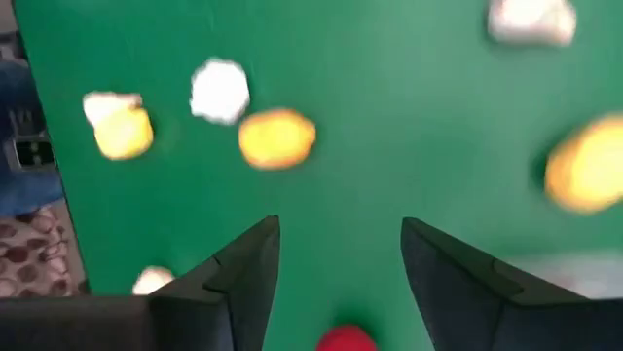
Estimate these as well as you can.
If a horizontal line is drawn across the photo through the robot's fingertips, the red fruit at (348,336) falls below it.
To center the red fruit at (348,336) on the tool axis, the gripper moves 1.1 inches to the right and 8.1 inches down.
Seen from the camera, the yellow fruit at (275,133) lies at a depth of 11.4 inches.
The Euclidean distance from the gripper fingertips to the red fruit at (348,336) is 10.0 inches.
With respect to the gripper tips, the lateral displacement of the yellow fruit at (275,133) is 1.7 inches to the left.
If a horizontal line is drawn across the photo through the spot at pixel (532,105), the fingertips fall below it.
